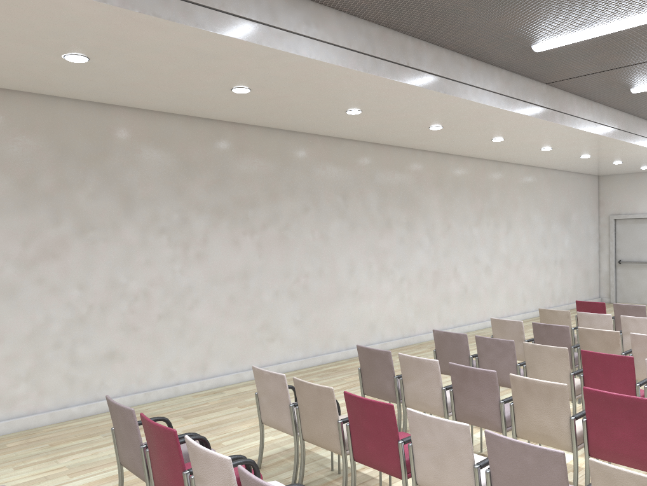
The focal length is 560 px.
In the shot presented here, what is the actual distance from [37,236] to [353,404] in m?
4.05

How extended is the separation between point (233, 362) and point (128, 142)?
3157mm

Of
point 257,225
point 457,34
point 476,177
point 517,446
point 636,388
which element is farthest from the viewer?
point 476,177

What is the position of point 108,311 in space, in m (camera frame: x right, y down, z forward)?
(-2.47, 0.78, 6.47)

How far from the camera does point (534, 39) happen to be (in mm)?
5963

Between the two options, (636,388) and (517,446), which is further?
(636,388)

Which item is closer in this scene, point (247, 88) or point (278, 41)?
point (278, 41)

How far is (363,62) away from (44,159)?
11.5 feet

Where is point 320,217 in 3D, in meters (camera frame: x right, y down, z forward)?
(-0.04, -0.40, 8.66)

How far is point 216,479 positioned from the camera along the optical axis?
9.35 feet

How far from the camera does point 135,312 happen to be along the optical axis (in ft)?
21.9

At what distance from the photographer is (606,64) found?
6.89 m

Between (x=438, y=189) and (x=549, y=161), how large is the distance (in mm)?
3298

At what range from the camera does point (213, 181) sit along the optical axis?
292 inches

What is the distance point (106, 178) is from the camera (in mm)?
6456

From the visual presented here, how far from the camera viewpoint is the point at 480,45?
6.12 metres

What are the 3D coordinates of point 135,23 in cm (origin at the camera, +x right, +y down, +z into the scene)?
(-135, -157, 403)

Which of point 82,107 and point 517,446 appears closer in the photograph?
point 517,446

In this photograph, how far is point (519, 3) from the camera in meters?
5.02

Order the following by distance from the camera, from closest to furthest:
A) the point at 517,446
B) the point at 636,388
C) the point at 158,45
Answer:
the point at 517,446, the point at 158,45, the point at 636,388

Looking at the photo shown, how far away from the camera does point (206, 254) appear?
7.33 m

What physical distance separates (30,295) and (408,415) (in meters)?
4.38

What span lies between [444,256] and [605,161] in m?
4.71
